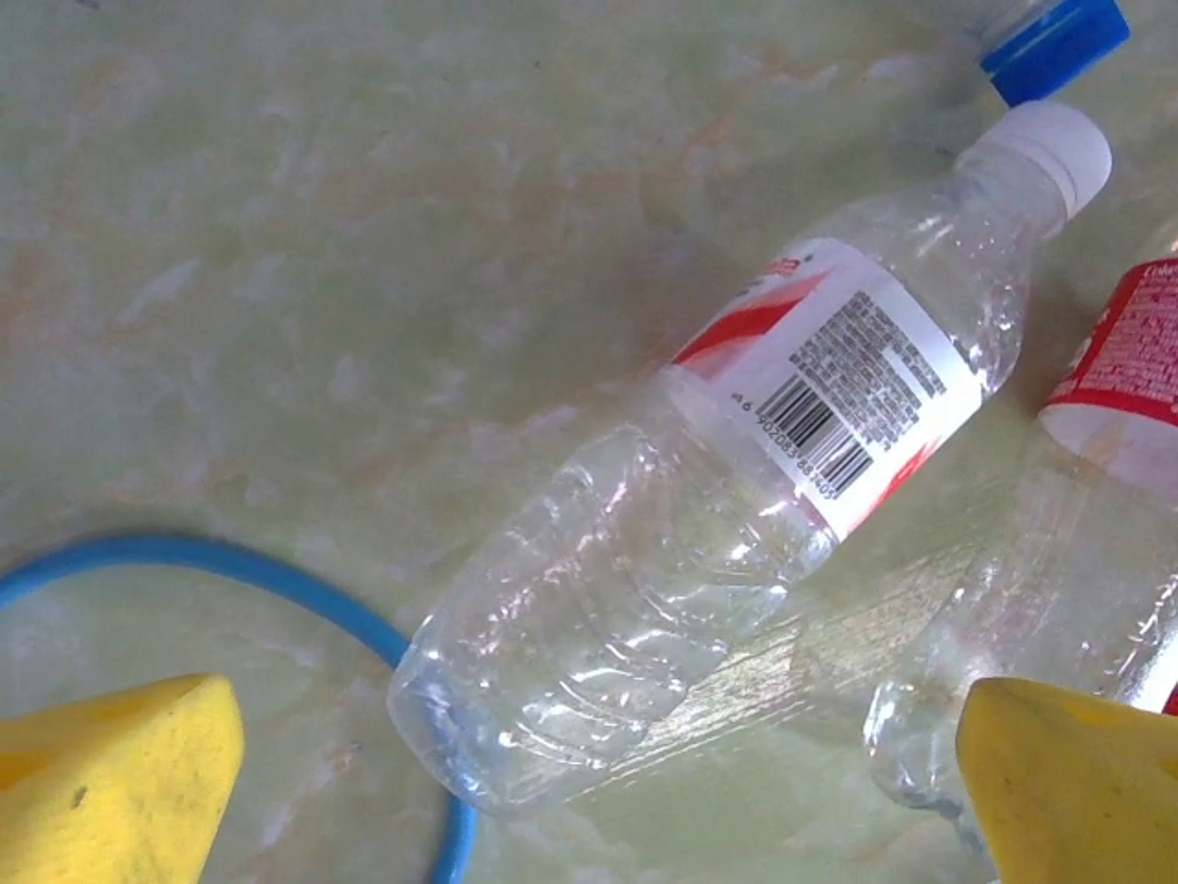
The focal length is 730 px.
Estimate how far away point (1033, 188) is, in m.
0.179
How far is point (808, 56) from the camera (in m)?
0.222
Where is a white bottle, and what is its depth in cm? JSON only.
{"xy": [672, 538], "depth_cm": 16.4}
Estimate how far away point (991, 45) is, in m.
0.196
